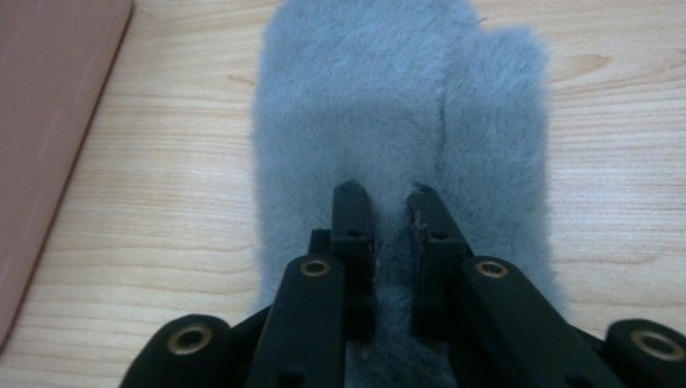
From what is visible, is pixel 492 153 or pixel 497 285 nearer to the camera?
pixel 497 285

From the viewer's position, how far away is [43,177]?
0.585ft

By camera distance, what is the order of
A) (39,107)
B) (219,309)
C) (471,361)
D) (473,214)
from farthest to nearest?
(39,107) > (219,309) > (473,214) > (471,361)

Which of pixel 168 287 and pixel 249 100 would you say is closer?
pixel 168 287

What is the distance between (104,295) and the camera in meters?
0.17

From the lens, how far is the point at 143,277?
167 mm

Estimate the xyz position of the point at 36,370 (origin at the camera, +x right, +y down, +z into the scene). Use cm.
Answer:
(-13.1, 7.6, 15.8)

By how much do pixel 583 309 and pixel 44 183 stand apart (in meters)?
0.24

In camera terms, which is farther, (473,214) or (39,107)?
(39,107)

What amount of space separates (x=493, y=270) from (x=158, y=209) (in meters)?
0.16

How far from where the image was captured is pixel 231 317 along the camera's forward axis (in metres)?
0.15

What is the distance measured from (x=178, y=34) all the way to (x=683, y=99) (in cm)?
26.5

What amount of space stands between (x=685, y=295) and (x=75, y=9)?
304 millimetres

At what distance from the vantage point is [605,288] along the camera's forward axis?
134 mm

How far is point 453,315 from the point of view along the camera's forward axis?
2.96 inches

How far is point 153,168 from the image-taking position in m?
0.19

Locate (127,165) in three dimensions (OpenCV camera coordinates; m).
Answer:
(-0.113, -0.015, 0.194)

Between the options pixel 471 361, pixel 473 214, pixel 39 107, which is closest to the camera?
pixel 471 361

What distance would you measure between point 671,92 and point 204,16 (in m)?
0.25

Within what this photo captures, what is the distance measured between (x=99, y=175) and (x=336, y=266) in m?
0.18

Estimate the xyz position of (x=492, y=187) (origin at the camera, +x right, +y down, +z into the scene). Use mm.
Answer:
(55, -3, 136)

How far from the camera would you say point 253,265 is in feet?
0.53

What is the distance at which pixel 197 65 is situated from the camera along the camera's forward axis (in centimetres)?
21.5
